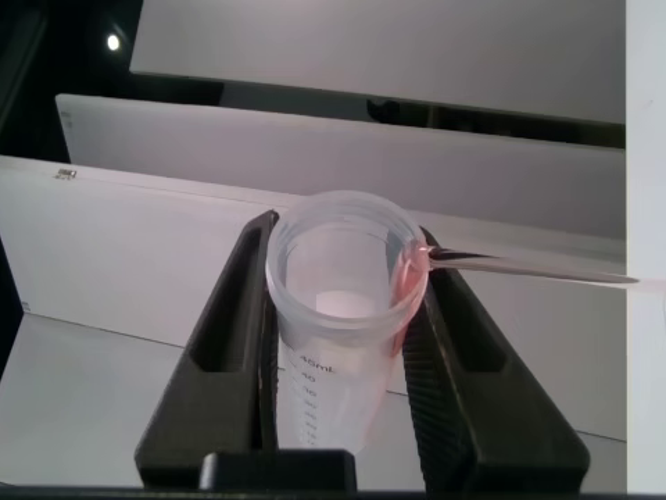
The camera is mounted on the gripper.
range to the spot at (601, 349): 0.876 meters
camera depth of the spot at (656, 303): 0.291 meters
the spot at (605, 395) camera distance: 0.916 meters
